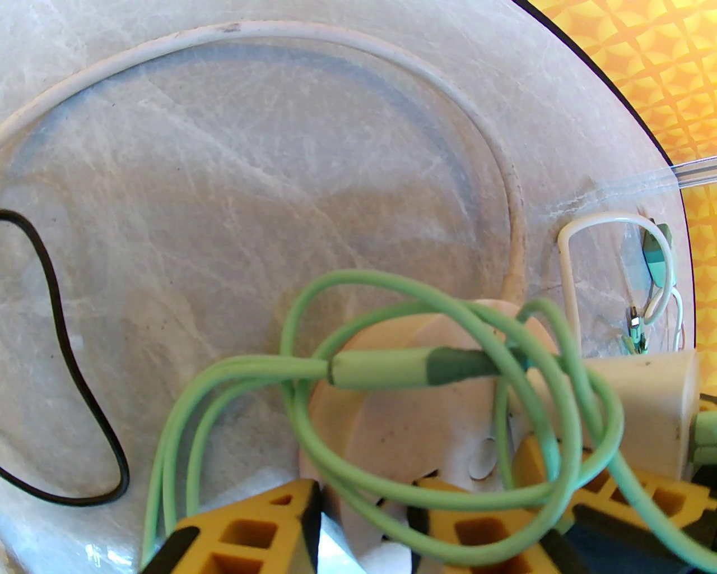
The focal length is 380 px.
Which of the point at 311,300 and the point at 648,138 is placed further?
the point at 648,138

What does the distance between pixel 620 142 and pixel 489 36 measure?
0.190 m

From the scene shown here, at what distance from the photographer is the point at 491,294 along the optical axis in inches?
5.85

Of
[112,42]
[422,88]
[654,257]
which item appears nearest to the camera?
[112,42]

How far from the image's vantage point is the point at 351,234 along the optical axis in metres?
0.119

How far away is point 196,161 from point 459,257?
0.328 ft

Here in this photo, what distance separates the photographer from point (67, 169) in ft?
0.254

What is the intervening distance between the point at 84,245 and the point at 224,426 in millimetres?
65

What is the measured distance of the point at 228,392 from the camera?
9.7 cm

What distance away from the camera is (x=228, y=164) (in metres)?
0.101

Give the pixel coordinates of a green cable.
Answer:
(392, 366)

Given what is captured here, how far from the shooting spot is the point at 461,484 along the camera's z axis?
0.096 m

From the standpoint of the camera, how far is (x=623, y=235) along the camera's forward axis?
231 millimetres

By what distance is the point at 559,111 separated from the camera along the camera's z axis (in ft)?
0.650

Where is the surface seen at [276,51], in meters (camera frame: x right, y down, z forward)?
(-0.028, -0.089, 0.109)

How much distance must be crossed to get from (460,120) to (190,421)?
15.6cm

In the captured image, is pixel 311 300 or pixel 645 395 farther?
pixel 311 300

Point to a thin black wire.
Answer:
(84, 393)

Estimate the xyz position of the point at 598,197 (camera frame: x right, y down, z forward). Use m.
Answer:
(0.169, -0.071, 0.212)
